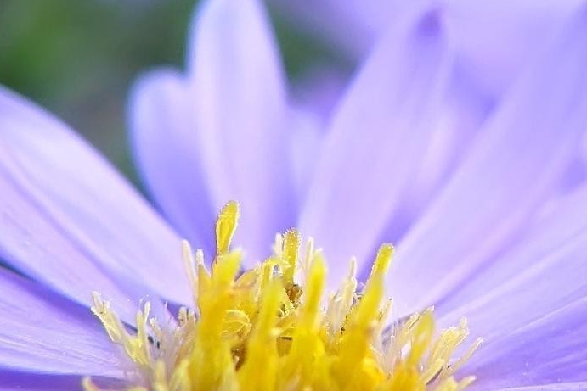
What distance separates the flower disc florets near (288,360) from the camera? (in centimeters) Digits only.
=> 6.8
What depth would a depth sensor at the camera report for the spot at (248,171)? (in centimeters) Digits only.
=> 7.6
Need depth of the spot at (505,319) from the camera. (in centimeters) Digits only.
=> 7.1
